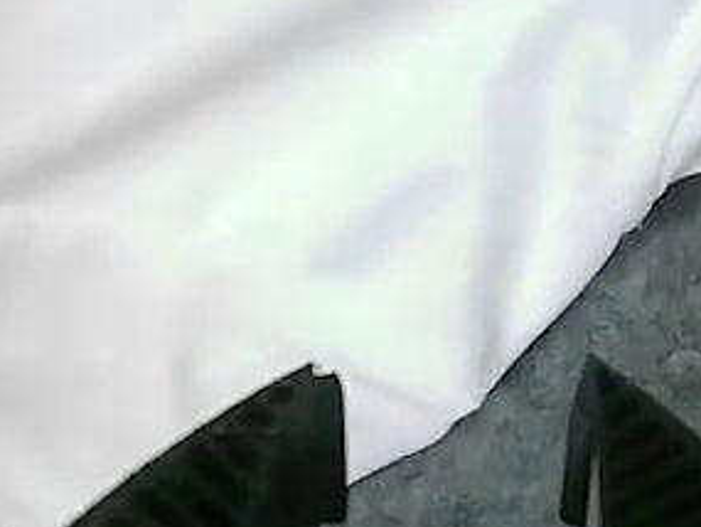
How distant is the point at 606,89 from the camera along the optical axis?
0.752 ft

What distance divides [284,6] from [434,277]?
2.57 inches

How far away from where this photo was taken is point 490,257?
9.47 inches

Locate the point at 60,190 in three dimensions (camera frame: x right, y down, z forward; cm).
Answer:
(-6.0, -1.5, 23.7)

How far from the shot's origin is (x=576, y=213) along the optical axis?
0.779 ft

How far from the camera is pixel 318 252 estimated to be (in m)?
0.241

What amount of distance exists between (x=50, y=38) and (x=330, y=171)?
0.062 metres

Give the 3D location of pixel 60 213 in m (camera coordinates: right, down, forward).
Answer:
(-0.061, -0.011, 0.238)

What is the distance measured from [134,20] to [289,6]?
0.102ft

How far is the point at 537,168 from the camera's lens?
23.4 cm

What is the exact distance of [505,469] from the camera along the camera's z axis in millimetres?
256

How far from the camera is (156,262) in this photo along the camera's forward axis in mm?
242

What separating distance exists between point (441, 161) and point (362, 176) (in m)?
0.017

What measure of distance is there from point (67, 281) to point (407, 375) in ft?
0.250

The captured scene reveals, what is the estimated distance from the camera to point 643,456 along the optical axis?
0.370 feet

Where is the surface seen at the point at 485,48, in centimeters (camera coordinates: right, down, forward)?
(2.8, -4.4, 22.6)

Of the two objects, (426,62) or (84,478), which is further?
(84,478)

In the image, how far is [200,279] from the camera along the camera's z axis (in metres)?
0.243

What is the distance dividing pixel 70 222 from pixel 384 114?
7.0 cm
